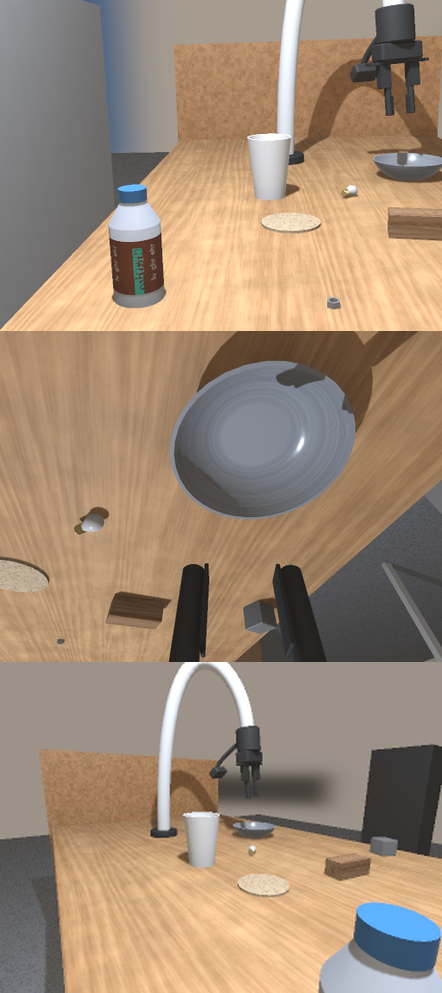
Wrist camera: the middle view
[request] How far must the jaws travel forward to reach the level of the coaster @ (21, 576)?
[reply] 0.130 m
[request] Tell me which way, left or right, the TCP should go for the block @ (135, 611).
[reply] left
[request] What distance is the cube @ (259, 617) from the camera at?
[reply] 0.436 m
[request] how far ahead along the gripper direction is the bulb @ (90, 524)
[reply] 0.113 m
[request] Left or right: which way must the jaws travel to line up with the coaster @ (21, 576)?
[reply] left
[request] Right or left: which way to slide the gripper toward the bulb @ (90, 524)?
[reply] left
